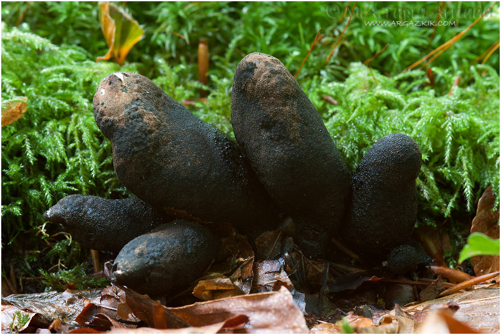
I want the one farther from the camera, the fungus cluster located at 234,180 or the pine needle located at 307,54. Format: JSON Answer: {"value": "pine needle"}
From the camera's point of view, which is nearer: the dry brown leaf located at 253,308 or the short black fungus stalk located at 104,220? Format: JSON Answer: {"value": "dry brown leaf"}
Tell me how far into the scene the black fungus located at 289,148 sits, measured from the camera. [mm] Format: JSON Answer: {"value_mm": 136}
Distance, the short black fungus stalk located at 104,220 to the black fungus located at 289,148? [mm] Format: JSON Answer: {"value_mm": 53}
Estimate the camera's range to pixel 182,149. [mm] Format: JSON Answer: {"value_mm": 141}
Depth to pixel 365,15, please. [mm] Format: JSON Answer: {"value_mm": 237}
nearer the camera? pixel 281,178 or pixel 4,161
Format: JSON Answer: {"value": "pixel 281,178"}
